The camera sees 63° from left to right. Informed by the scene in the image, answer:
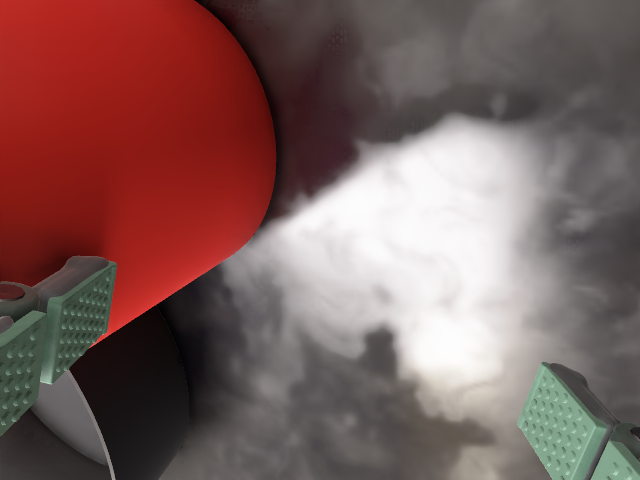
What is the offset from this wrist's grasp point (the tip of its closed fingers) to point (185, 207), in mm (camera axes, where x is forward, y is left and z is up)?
(36, 55, 47)

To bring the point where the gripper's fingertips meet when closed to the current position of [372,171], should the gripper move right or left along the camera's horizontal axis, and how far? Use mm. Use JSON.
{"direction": "right", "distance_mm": 23}

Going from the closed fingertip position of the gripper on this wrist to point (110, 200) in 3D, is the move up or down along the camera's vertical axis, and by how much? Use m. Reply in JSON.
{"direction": "up", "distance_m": 0.047}

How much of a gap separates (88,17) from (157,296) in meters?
0.11

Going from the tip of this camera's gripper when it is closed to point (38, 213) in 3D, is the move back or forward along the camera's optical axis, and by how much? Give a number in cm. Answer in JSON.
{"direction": "back", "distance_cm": 2.1}

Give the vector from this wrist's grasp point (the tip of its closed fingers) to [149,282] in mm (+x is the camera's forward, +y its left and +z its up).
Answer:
(36, 69, 18)

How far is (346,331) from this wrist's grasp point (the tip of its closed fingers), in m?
0.12

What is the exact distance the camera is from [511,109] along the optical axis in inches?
8.17

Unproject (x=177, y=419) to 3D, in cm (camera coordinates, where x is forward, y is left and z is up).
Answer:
(35.4, 9.7, -12.2)

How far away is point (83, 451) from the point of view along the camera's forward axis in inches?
18.03

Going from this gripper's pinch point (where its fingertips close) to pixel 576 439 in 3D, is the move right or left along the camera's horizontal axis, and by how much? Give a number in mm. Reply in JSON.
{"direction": "right", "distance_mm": 68}

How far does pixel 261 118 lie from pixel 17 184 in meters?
0.12

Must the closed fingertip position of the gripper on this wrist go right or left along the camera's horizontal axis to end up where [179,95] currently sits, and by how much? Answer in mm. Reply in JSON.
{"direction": "left", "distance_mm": 56}

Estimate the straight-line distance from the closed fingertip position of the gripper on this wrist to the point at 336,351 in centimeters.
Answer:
12.7

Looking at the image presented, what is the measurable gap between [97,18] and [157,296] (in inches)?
4.37

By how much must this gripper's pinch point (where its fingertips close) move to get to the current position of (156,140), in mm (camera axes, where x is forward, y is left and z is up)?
(19, 61, 70)

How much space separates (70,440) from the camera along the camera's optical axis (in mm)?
462

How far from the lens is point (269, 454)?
13.82 inches

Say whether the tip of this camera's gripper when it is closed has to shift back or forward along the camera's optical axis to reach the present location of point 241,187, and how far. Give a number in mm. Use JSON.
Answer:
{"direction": "forward", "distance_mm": 70}

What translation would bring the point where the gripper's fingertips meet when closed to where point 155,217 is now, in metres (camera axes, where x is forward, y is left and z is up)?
(0.022, 0.062, 0.043)
